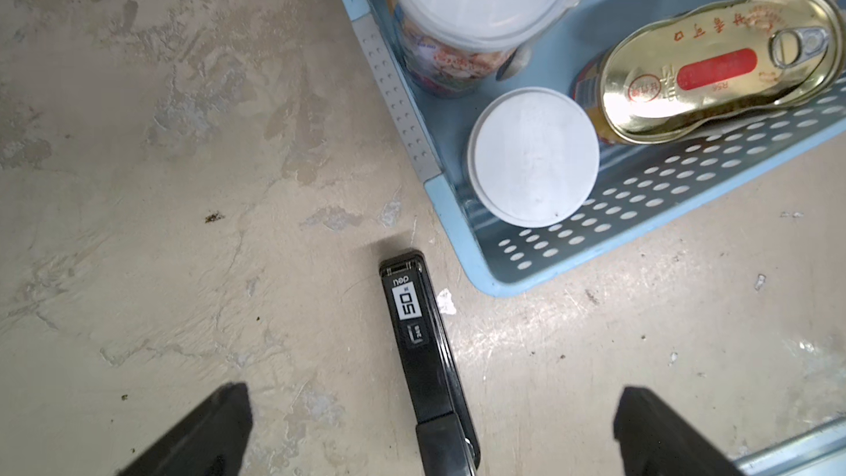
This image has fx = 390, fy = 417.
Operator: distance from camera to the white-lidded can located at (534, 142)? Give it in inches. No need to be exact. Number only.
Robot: 8
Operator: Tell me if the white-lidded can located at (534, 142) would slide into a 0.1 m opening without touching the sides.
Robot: yes
